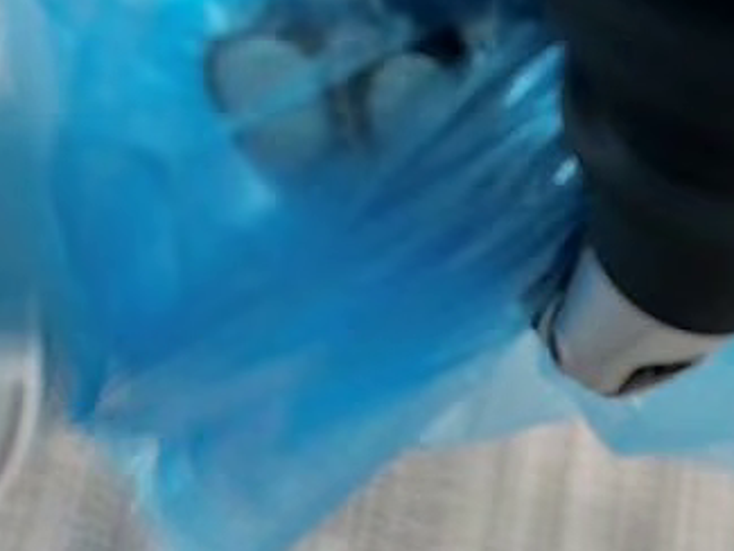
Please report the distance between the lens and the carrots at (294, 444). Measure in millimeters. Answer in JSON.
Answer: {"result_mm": null}
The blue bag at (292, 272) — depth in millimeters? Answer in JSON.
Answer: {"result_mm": 99}
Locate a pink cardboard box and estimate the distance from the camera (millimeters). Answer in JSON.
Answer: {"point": null, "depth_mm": null}
